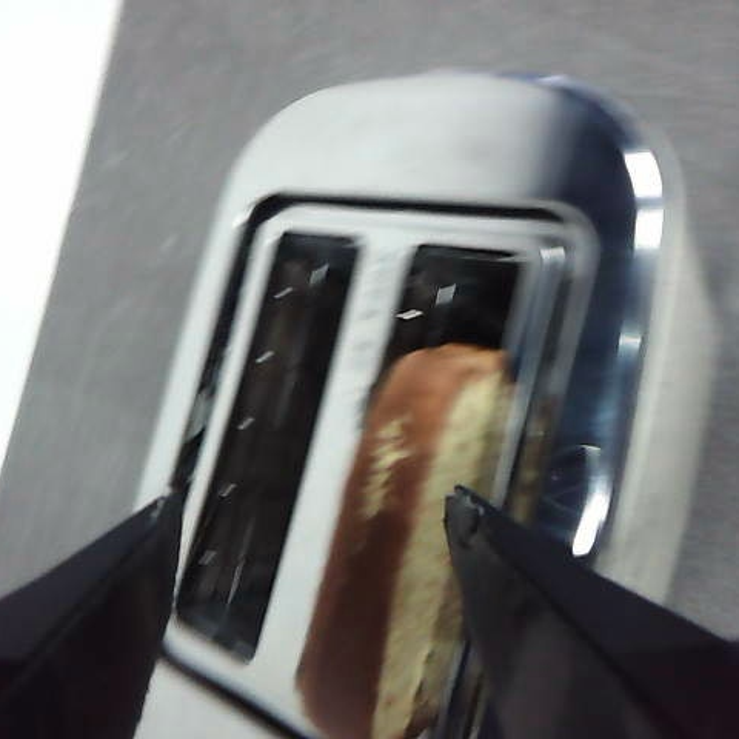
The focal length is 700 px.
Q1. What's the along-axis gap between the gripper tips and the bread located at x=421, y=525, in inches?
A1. 0.6in.

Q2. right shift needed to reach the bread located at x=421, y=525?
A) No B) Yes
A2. B

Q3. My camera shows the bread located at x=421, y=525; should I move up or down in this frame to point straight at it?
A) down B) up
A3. A

